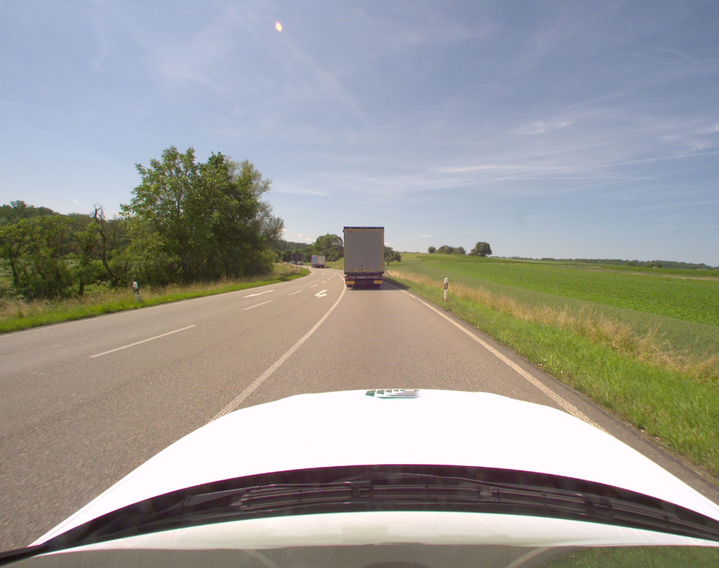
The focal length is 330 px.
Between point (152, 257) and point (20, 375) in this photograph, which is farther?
point (152, 257)

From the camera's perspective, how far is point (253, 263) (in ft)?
154

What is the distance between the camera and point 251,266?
48.8 metres

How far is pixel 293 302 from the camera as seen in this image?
47.1 feet

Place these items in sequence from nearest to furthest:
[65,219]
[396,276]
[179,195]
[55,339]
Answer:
[55,339] → [65,219] → [179,195] → [396,276]

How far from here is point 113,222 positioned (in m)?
25.2

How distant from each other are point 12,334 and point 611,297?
114ft

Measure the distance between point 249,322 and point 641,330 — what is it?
1371 cm

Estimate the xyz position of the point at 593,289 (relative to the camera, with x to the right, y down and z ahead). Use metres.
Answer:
(26.53, 0.68, 35.13)

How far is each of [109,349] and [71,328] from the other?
12.3 ft

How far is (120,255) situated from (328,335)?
80.2 ft

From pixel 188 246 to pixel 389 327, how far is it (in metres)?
28.6

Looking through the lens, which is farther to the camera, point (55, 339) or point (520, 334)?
point (55, 339)

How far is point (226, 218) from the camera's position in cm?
3274

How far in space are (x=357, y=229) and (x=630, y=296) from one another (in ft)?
90.3

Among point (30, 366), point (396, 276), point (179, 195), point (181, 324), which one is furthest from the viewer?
point (396, 276)

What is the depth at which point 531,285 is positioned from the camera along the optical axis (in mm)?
38837

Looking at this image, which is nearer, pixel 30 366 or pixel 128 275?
pixel 30 366

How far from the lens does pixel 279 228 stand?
165ft

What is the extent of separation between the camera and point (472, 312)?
10.0m

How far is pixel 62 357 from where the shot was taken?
20.7 feet

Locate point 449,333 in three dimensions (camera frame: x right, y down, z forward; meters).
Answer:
(2.07, 1.10, 7.38)

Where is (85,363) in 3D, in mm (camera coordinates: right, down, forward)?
(-4470, 1271, 5951)
